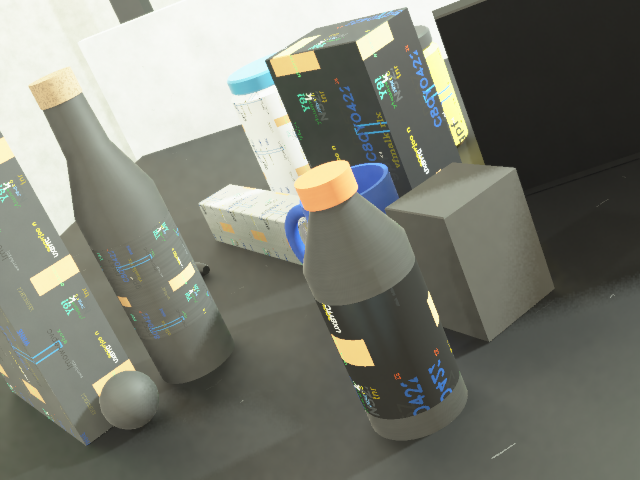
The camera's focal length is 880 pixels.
how wide would u say the ball located at (129, 399) is
(Unit: mm) -> 38
how wide would u say the bottle located at (134, 239) is
(Unit: mm) -> 57
how long is the thing, the bottle located at (134, 239)
(Unit: mm) -> 233
I want to know how far the box located at (366, 98) is from the camera. (Unit: mm) -> 653
